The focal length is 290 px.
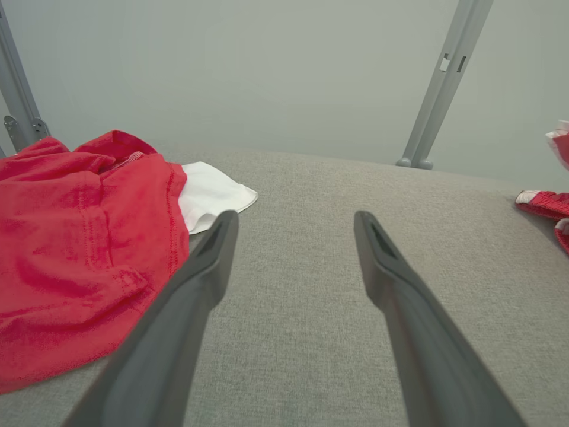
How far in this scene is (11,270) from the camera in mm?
203

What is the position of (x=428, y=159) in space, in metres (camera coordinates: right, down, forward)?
(0.389, -0.144, 0.769)

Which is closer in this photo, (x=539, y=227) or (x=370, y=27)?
(x=539, y=227)

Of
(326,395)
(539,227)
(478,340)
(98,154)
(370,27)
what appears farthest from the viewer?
(370,27)

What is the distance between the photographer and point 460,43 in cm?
59.7

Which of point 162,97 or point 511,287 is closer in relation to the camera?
point 511,287

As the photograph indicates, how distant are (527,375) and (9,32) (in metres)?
1.030

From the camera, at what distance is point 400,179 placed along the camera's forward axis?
1.354ft

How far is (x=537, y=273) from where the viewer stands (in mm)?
277

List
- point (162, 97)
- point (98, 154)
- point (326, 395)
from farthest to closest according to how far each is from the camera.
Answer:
point (162, 97) > point (98, 154) > point (326, 395)

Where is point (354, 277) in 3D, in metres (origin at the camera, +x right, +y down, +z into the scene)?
(0.061, 0.055, 0.253)

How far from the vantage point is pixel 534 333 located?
22.6cm

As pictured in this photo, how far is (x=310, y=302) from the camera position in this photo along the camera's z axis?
232 mm

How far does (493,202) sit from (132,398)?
0.452m

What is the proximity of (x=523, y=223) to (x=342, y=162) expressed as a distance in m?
0.245

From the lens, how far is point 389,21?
1.891ft

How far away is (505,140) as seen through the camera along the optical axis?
726 millimetres

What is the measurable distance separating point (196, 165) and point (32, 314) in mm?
194

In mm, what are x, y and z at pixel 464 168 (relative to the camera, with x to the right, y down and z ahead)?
(492, -122, 778)

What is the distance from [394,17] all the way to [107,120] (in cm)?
71.5

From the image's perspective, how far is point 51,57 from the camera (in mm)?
639

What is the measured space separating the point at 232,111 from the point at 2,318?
0.622m

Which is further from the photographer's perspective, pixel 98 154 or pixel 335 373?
pixel 98 154
